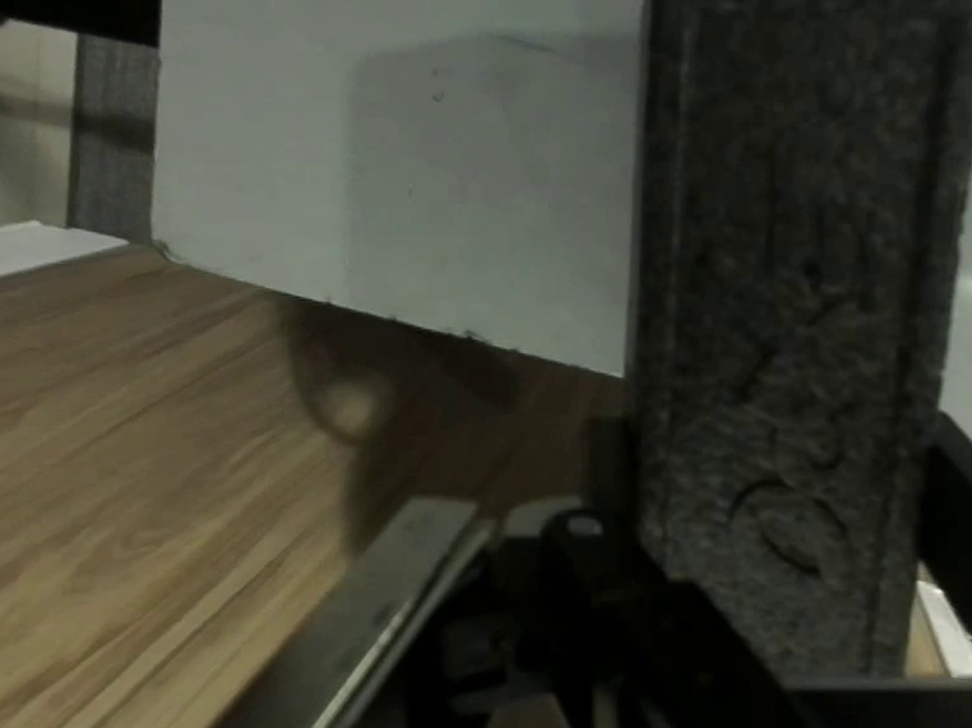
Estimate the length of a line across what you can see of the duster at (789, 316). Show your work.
Actual size ≈ 5.2 cm
Opposite edges: (630, 309), (950, 325)
Size in pixels = √((950 − 630)² + (325 − 309)²) = 320 px
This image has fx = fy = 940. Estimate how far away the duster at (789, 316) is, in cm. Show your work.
Depth = focal length × actual size ÷ size in pixels = 940 × 5.2 ÷ 320 = 15.3 cm
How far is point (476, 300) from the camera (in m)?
0.233
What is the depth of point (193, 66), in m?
0.231
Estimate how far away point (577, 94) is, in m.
0.217
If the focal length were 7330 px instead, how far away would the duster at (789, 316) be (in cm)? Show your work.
Depth = focal length × actual size ÷ size in pixels = 7330 × 5.2 ÷ 320 = 119.1 cm
